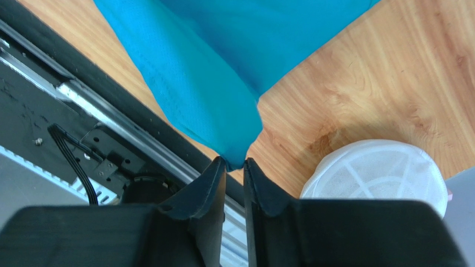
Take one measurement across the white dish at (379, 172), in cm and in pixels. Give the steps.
Real size: about 13.8 cm
Edges: (318, 165), (445, 183)
Apparent size = sqrt((445 - 318)^2 + (183 - 165)^2) = 128 px
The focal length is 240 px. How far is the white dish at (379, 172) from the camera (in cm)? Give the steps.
Depth = focal length * real size / apparent size = 240 * 13.8 / 128 = 25.9 cm
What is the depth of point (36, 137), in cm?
25.8
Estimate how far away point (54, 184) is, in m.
0.29
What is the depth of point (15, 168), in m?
0.27
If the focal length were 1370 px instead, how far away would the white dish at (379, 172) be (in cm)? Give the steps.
Depth = focal length * real size / apparent size = 1370 * 13.8 / 128 = 147.7 cm
